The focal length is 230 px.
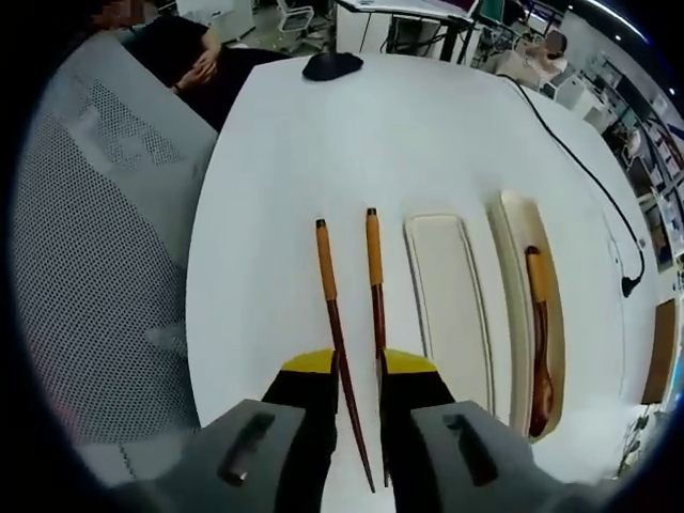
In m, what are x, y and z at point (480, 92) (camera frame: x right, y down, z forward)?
(0.228, -0.283, 0.285)

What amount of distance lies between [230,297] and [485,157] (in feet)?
0.967

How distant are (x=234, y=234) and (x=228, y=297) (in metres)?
0.054

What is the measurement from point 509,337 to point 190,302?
0.266m

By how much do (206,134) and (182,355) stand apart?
25.5 centimetres

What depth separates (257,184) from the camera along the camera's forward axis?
0.627 ft

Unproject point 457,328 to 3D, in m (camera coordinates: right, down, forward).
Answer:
(0.078, 0.059, 0.149)

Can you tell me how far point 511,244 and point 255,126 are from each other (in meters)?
0.299

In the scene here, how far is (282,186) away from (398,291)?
133 mm

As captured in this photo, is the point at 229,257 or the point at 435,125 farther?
the point at 435,125

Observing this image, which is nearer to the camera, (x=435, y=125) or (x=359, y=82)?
(x=435, y=125)

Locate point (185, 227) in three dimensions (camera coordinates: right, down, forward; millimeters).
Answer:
(-179, -24, 192)

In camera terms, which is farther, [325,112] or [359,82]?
[359,82]

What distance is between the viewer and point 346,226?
0.581 ft

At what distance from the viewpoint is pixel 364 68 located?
28.5 cm

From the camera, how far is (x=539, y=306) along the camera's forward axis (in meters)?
0.145

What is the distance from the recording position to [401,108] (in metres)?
0.240

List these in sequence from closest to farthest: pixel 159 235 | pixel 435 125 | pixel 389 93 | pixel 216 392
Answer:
pixel 216 392 < pixel 159 235 < pixel 435 125 < pixel 389 93

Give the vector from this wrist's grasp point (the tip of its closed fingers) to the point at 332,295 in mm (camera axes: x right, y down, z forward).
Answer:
(-25, -23, 27)

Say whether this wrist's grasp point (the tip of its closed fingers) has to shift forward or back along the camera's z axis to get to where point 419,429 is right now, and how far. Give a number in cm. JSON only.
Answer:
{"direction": "back", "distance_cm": 7.9}

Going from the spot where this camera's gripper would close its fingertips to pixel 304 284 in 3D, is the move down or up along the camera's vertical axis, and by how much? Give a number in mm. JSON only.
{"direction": "up", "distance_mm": 30}

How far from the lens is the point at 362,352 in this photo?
5.64 inches

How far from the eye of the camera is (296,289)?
15.8cm

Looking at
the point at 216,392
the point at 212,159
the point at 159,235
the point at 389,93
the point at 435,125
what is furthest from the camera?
the point at 389,93

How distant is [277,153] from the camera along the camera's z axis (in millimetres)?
206

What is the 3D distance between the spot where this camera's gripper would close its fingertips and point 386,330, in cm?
2.4

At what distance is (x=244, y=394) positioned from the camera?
4.98 inches
